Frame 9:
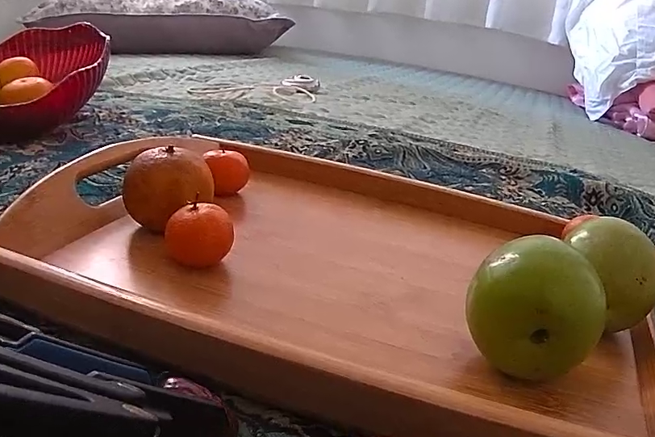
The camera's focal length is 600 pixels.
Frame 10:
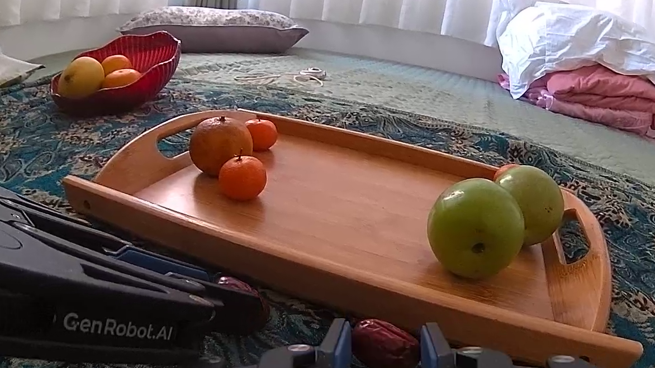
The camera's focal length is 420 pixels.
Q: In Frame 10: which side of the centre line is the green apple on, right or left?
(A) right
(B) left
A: A
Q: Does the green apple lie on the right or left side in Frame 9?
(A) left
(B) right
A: B
